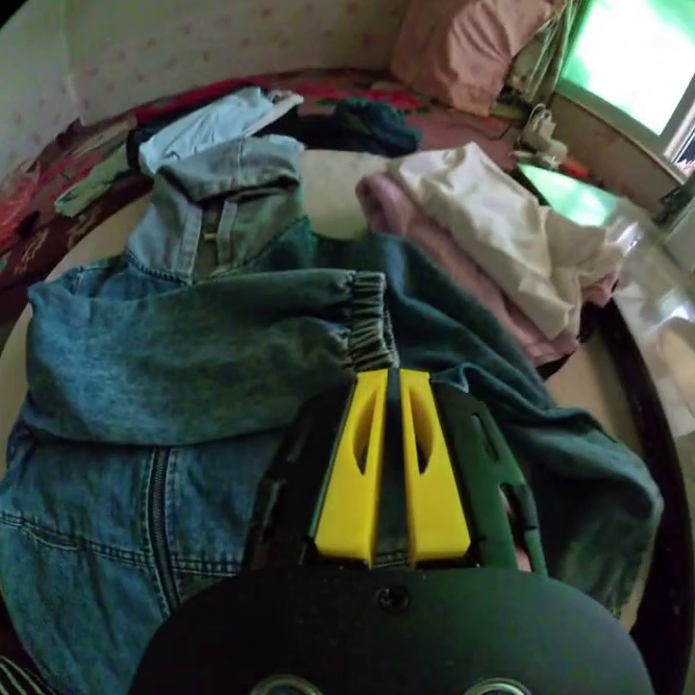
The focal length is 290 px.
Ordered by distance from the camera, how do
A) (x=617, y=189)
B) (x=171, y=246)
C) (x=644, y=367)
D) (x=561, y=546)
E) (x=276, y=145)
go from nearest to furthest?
(x=561, y=546) < (x=644, y=367) < (x=171, y=246) < (x=276, y=145) < (x=617, y=189)

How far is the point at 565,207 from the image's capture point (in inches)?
15.96

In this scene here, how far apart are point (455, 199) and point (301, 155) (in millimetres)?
400

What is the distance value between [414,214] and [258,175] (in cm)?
27.4

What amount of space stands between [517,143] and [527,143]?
0.134 ft

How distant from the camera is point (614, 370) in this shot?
295 mm

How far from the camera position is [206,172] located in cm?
41.9

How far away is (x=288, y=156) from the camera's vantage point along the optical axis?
1.489 ft

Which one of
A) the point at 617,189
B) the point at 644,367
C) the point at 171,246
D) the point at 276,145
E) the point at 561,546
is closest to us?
the point at 561,546

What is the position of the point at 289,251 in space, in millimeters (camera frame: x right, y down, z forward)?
(-72, -115, 342)

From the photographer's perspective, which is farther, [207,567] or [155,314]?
[155,314]

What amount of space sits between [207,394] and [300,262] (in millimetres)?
175

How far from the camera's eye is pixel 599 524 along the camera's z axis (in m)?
0.152

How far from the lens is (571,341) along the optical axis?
0.257 metres

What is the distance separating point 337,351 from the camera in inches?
9.48

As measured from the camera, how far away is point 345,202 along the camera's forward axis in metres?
0.448

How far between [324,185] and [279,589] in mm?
544

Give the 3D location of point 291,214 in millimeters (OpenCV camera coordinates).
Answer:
(-80, -180, 376)

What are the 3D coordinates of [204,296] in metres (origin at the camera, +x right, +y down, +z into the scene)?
(-0.165, -0.060, 0.317)

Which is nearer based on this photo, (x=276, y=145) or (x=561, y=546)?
(x=561, y=546)

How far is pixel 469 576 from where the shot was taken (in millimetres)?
41

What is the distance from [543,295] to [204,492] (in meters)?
0.382

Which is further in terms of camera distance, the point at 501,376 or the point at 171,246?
the point at 171,246
